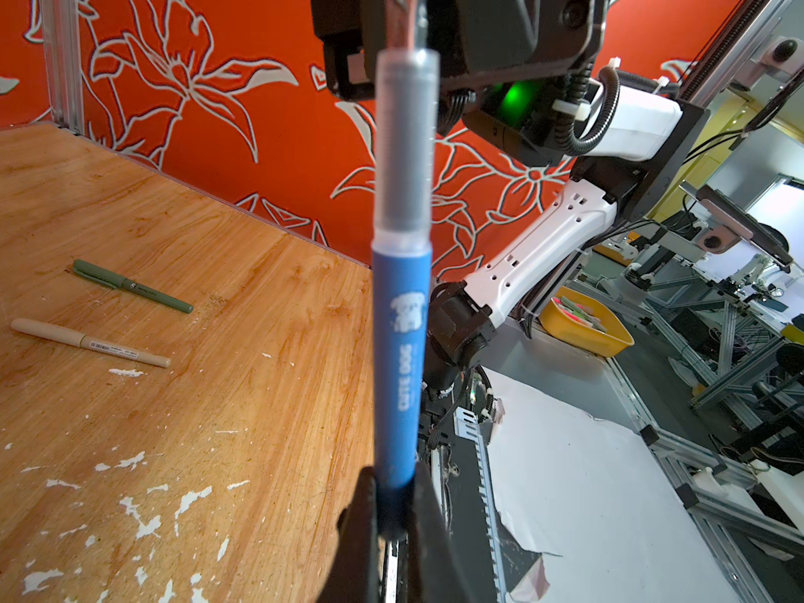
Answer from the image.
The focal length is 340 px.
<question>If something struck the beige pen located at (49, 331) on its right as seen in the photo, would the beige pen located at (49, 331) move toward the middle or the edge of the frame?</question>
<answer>the edge</answer>
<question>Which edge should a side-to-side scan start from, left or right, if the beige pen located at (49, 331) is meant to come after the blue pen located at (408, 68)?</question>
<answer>right</answer>
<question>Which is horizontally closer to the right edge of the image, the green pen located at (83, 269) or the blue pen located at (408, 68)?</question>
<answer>the blue pen</answer>
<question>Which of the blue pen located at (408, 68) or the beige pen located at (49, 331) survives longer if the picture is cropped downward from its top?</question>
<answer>the beige pen</answer>
